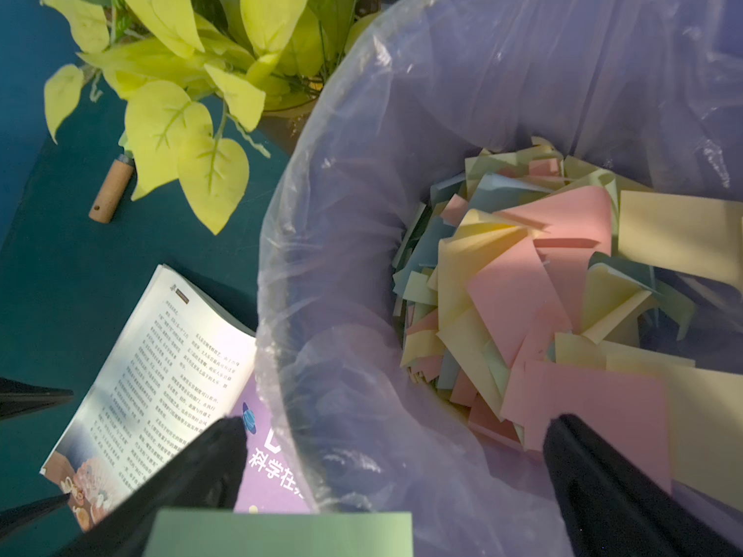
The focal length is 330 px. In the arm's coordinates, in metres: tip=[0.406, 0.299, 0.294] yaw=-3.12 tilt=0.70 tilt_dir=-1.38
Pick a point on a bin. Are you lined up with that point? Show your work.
Bin: pixel (582, 50)
Spot straight below the gripper: (395, 432)
Error right in the image ≈ 0.089 m
Error up in the image ≈ 0.160 m
Image right, in the arm's axes = (cos(yaw), sin(yaw)) = (cos(-3.12), sin(-3.12)) = (-1.000, -0.022)
Image up, in the arm's axes = (-sin(yaw), cos(yaw)) = (0.022, -1.000)
Move = error right × image right + error up × image up = 0.089 × (-1.000, -0.022) + 0.160 × (0.022, -1.000) = (-0.085, -0.162) m
Goal = tip + move = (0.406, 0.299) + (-0.085, -0.162) = (0.321, 0.137) m
Length of the move = √((-0.085)² + (-0.162)²) = 0.183 m
Lined up (within 0.02 m)? 0.183 ≥ 0.02, so no
